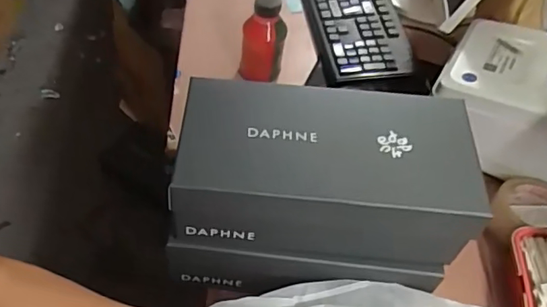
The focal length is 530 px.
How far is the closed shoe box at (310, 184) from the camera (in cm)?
56.8
